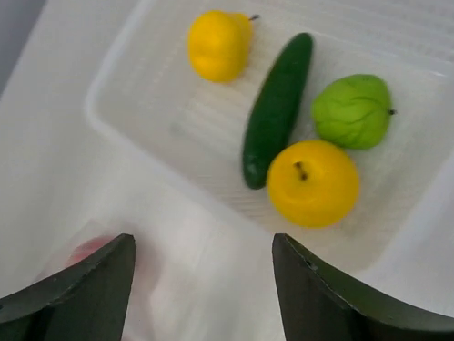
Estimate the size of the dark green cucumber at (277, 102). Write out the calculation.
True size: about 16.9 cm
Opposite edges: (249, 187), (301, 33)
Size in pixels = sqrt((301 - 249)^2 + (187 - 33)^2) = 163 px
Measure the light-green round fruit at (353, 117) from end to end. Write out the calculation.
True size: about 6.6 cm
Opposite edges: (343, 77), (362, 148)
Size in pixels = sqrt((362 - 343)^2 + (148 - 77)^2) = 73 px
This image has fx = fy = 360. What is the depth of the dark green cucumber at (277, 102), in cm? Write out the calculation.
Depth = focal length * true size / size in pixels = 360 * 16.9 / 163 = 37.3 cm
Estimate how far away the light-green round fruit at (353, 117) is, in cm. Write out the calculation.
Depth = focal length * true size / size in pixels = 360 * 6.6 / 73 = 32.5 cm
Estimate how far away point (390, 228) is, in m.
0.285
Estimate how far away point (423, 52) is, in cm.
34.4
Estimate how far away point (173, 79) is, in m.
0.439
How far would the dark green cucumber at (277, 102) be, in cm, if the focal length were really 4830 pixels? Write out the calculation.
Depth = focal length * true size / size in pixels = 4830 * 16.9 / 163 = 500.8 cm
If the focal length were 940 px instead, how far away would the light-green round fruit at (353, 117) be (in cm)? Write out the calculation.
Depth = focal length * true size / size in pixels = 940 * 6.6 / 73 = 85.0 cm
